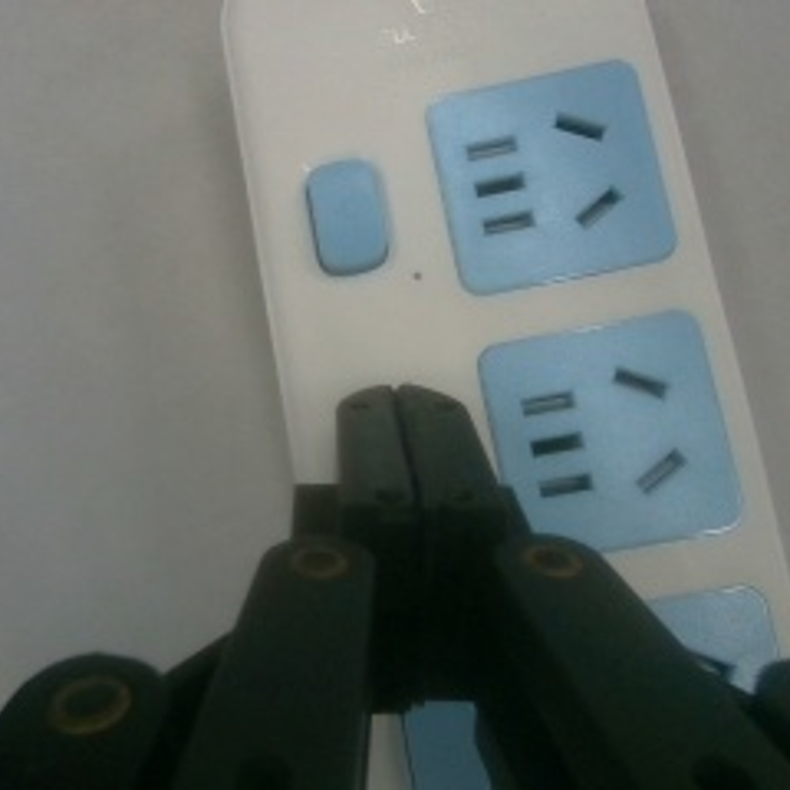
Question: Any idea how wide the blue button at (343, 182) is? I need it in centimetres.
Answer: Around 1.2 cm, I'd say.

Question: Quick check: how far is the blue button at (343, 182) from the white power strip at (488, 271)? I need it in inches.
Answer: ~1.1 in

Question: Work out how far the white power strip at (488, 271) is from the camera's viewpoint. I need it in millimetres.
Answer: The camera is 112 mm from the white power strip at (488, 271).

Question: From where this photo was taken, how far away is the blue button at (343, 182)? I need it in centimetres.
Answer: It's 11.5 cm away.

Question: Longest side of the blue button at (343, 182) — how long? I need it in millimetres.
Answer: Roughly 18 mm.

